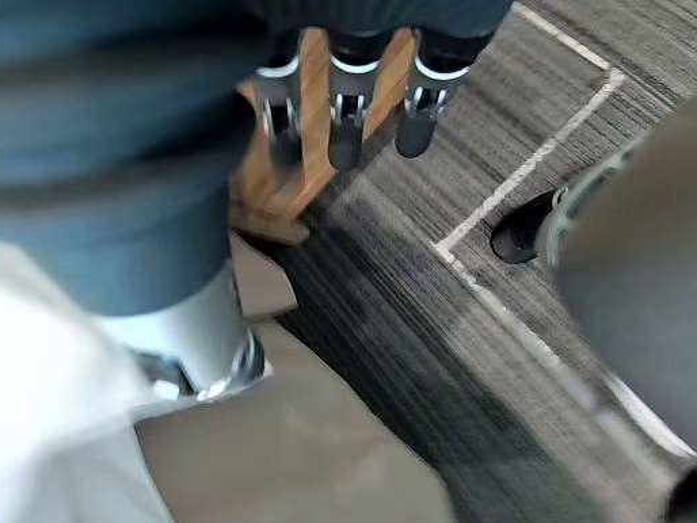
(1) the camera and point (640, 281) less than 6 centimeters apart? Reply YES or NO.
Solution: NO.
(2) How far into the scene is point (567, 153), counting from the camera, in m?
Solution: 0.583 meters.
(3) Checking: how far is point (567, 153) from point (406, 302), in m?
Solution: 0.301 meters.
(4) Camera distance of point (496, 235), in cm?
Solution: 58.6 centimeters.
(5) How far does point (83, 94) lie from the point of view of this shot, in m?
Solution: 0.044 meters.
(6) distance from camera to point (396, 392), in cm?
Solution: 63.2 centimeters.
